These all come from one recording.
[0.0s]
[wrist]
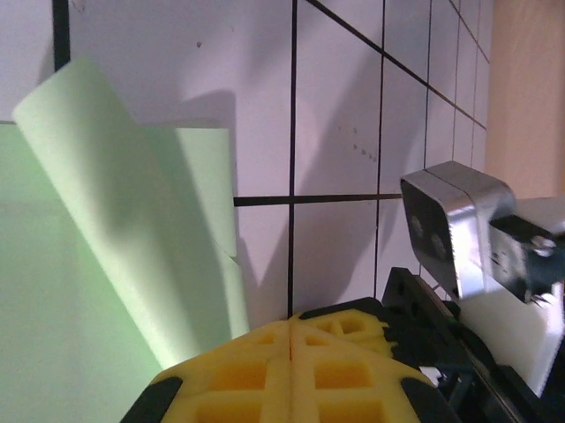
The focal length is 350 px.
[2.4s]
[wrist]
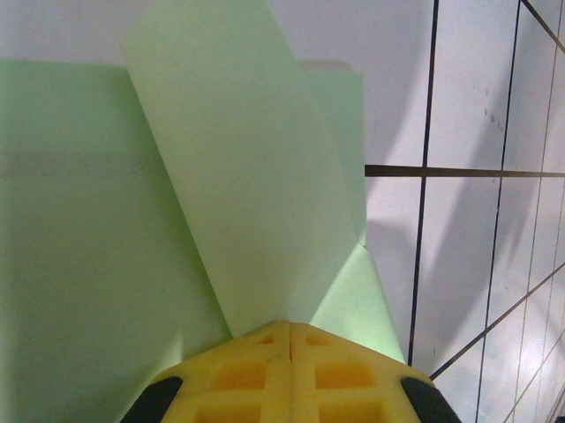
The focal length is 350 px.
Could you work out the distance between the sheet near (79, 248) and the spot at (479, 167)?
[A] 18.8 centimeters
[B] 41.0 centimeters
[A]
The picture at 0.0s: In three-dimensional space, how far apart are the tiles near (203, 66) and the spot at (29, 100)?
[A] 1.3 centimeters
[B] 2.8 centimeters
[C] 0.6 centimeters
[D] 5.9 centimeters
[D]
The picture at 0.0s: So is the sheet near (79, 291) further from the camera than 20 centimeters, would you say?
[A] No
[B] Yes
[A]
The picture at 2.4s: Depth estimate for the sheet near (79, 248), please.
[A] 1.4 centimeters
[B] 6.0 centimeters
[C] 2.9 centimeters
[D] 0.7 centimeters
[B]
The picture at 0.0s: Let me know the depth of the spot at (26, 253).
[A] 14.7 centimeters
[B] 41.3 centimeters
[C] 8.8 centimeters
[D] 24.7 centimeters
[C]
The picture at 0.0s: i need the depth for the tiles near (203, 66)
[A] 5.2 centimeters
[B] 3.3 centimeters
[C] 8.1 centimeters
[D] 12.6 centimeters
[D]
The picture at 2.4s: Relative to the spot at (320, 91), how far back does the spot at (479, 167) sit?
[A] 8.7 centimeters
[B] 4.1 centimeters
[A]
